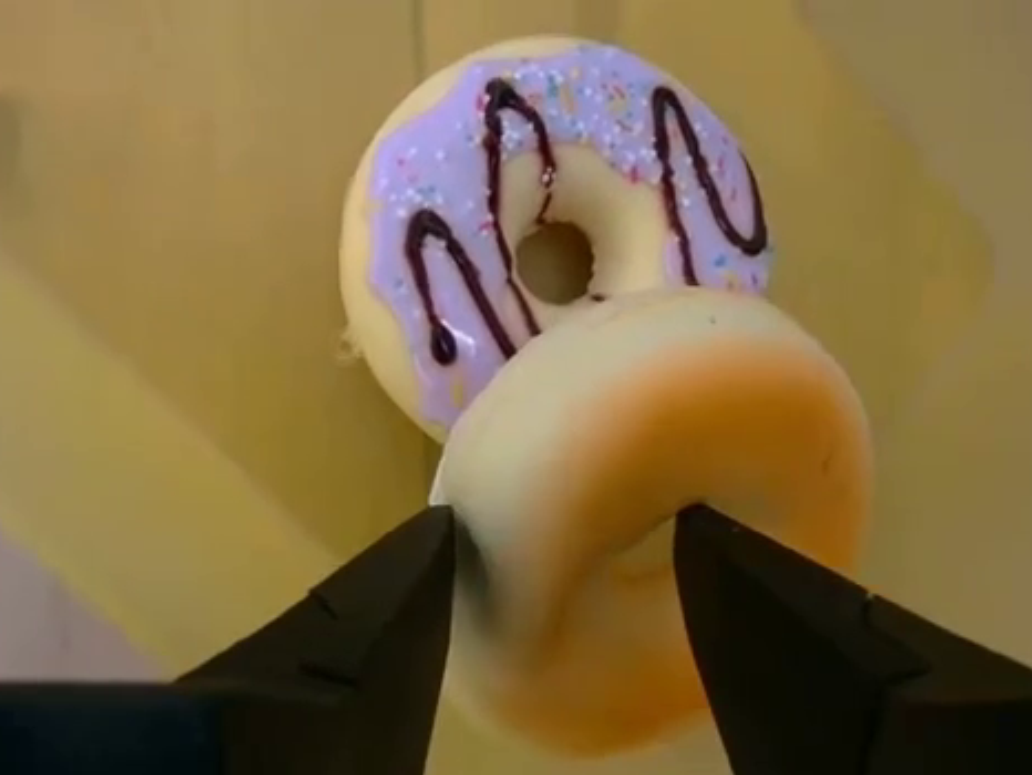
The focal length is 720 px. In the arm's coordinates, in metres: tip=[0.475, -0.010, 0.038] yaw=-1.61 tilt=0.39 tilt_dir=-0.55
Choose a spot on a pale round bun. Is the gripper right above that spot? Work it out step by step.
Pale round bun: at (676, 479)
Spot straight below the gripper: (570, 530)
Offset right in the image ≈ 0.014 m
Offset up in the image ≈ 0.009 m
Image right, in the arm's axes = (cos(yaw), sin(yaw)) = (cos(-1.61), sin(-1.61)) = (-0.039, -0.999)
Image up, in the arm's axes = (-sin(yaw), cos(yaw)) = (0.999, -0.039)
Move = offset right × image right + offset up × image up = 0.014 × (-0.039, -0.999) + 0.009 × (0.999, -0.039) = (0.008, -0.014) m
New position = tip + move = (0.475, -0.010) + (0.008, -0.014) = (0.483, -0.024) m
Distance to move = √(0.008² + (-0.014)²) = 0.016 m
Lined up (within 0.02 m)? 0.016 < 0.02, so yes
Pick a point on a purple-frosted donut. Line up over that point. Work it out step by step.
Purple-frosted donut: at (554, 200)
Spot straight below the gripper: (570, 530)
Offset right in the image ≈ 0.003 m
Offset up in the image ≈ 0.056 m
Image right, in the arm's axes = (cos(yaw), sin(yaw)) = (cos(-1.61), sin(-1.61)) = (-0.039, -0.999)
Image up, in the arm's axes = (-sin(yaw), cos(yaw)) = (0.999, -0.039)
Move = offset right × image right + offset up × image up = 0.003 × (-0.039, -0.999) + 0.056 × (0.999, -0.039) = (0.056, -0.005) m
New position = tip + move = (0.475, -0.010) + (0.056, -0.005) = (0.531, -0.015) m
Distance to move = √(0.056² + (-0.005)²) = 0.056 m
Lined up before the move (within 0.02 m)? 0.056 ≥ 0.02, so no
